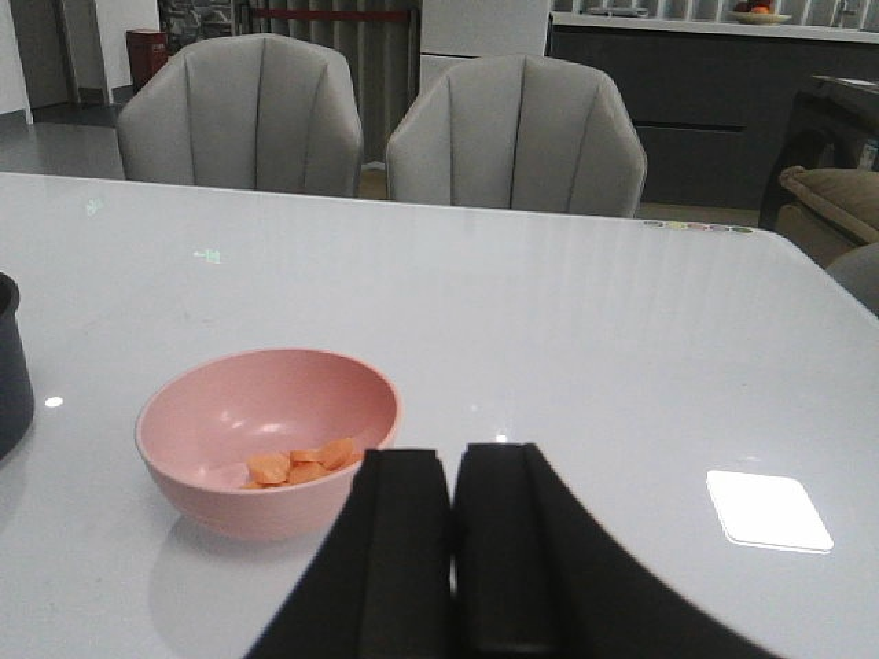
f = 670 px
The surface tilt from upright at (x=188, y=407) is 16°.
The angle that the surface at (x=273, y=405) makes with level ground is 65°.
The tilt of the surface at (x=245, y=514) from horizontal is 78°.
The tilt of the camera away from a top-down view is 63°.
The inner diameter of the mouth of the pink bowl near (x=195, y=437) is 13.3 centimetres.
